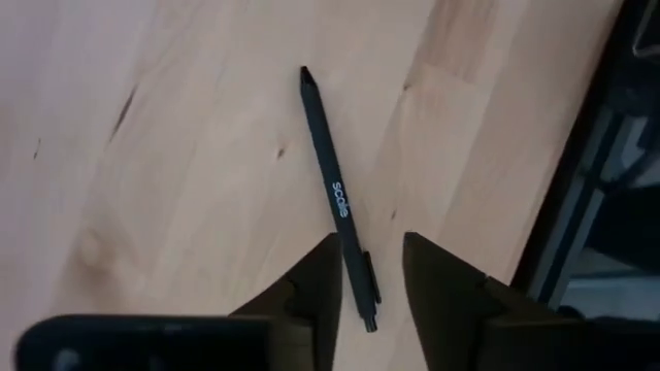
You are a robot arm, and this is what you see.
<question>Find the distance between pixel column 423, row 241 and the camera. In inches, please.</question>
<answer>3.7 inches</answer>
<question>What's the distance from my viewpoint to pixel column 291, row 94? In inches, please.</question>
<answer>7.2 inches</answer>
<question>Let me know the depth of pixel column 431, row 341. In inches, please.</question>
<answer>2.9 inches</answer>
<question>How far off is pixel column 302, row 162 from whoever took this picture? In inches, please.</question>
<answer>7.2 inches</answer>
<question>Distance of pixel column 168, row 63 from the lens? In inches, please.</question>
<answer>7.1 inches</answer>
